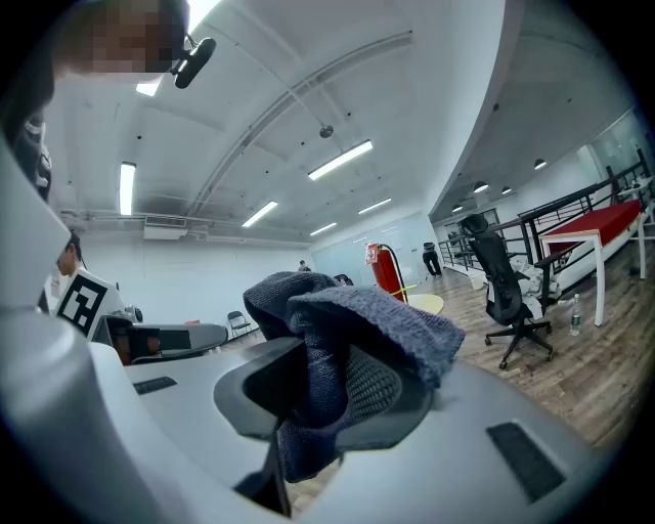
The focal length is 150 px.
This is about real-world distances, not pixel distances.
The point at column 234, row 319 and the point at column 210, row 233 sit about 2.43 meters from each other.
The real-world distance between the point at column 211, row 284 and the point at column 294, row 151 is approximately 3.85 meters.
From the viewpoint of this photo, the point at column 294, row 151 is 2.85 meters away.
